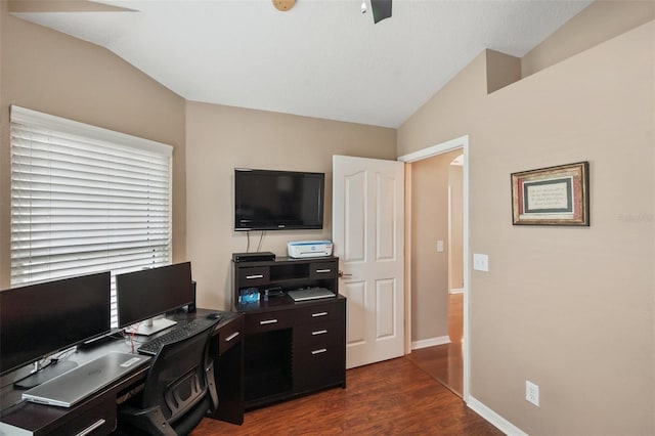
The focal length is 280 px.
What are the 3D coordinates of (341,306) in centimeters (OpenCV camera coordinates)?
(12, 78, 251)

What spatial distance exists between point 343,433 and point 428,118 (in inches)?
107

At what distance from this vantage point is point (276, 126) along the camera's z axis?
274cm

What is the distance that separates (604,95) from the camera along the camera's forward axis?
4.95 feet

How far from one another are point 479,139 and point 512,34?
2.45 feet

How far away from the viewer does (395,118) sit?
303 centimetres

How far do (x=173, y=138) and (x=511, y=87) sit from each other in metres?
2.58

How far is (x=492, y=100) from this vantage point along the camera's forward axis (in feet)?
6.88

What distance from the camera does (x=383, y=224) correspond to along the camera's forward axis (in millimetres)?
2953

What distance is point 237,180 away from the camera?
2467mm

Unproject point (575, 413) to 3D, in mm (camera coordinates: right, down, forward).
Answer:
(1422, 1123, 1631)

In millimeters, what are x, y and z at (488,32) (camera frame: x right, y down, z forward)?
(1139, -1313, 2012)

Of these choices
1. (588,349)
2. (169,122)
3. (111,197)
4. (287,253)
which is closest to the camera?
(588,349)

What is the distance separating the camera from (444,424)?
2061 mm

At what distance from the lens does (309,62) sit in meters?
2.18

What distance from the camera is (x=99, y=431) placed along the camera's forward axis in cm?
115

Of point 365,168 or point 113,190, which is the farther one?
point 365,168

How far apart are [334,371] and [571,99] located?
255 centimetres

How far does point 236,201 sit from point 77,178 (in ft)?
3.48

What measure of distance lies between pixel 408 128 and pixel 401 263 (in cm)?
145

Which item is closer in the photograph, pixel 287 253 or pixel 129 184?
pixel 129 184

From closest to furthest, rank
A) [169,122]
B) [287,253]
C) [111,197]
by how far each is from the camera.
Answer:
[111,197], [169,122], [287,253]

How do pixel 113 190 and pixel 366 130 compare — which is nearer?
pixel 113 190
